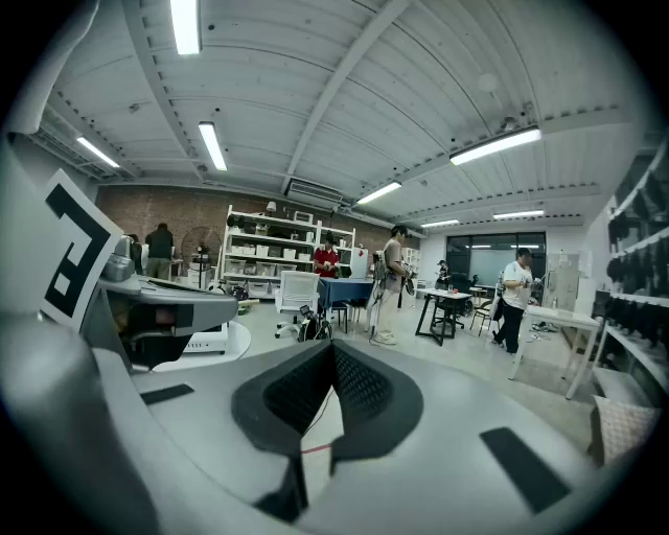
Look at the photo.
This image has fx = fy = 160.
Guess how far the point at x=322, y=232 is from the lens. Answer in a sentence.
From where the picture was taken, the point at x=322, y=232 is about 12.6 feet away.

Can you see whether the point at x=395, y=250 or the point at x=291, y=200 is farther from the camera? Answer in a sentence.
Between the point at x=395, y=250 and the point at x=291, y=200, the object deeper in the scene is the point at x=291, y=200.

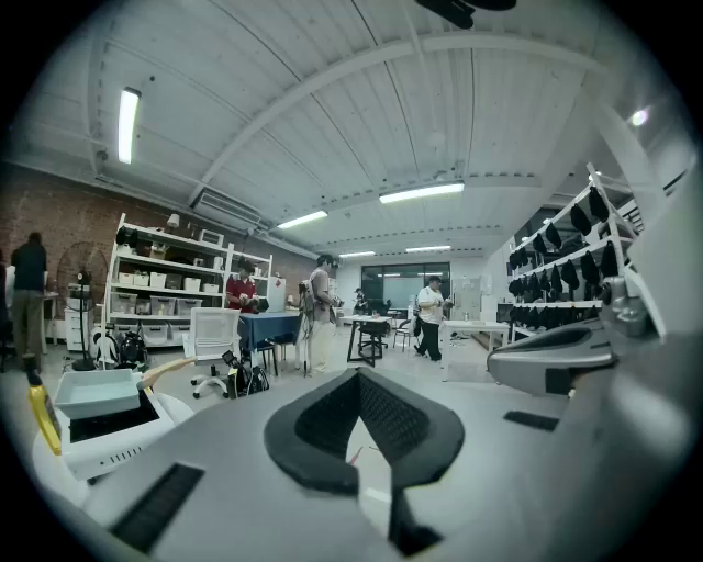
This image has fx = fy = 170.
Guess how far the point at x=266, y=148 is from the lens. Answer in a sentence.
From where the picture was taken, the point at x=266, y=148 is about 5.2 feet away.

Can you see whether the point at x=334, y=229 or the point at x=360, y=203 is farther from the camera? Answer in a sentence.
Between the point at x=334, y=229 and the point at x=360, y=203, the object deeper in the scene is the point at x=334, y=229.

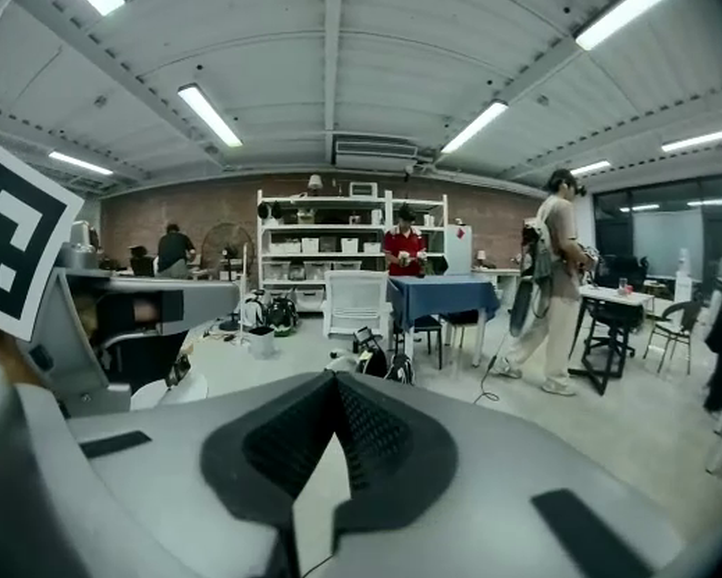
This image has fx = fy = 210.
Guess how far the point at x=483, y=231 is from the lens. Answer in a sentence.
From where the picture was taken, the point at x=483, y=231 is about 12.7 feet away.

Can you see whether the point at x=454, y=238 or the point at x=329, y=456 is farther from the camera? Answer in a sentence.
Between the point at x=454, y=238 and the point at x=329, y=456, the object deeper in the scene is the point at x=454, y=238.

